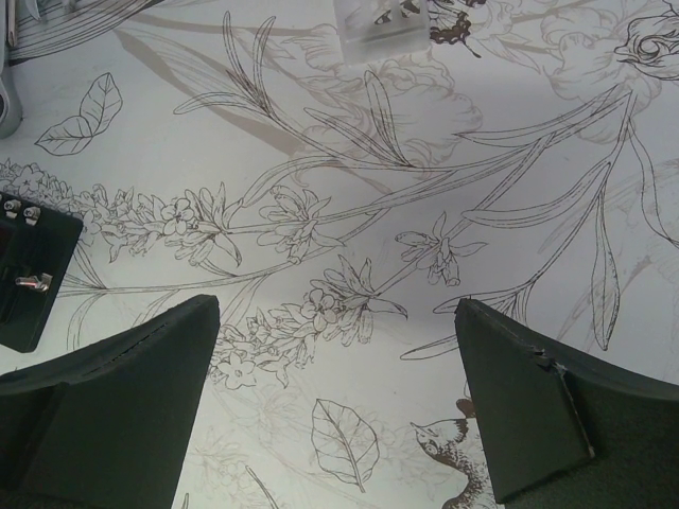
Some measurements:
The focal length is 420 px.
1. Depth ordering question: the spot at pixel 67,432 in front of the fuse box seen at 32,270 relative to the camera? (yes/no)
Yes
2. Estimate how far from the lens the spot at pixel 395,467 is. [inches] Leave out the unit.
8.3
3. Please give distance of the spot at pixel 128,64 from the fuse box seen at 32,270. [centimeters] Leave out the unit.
14.2
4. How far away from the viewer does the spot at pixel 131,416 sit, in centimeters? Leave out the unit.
8.5
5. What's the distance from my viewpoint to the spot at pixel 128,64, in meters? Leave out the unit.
0.264
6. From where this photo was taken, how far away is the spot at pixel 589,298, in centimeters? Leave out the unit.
20.7
